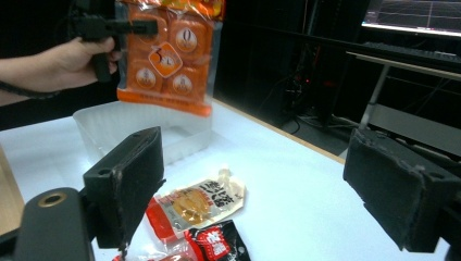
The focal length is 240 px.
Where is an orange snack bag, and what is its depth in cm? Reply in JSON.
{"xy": [169, 67], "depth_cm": 42.2}
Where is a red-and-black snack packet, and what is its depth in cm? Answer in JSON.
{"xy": [215, 240], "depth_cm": 30.6}
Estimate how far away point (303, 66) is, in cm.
206.4
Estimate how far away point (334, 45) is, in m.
1.082
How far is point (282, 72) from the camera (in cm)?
161.7
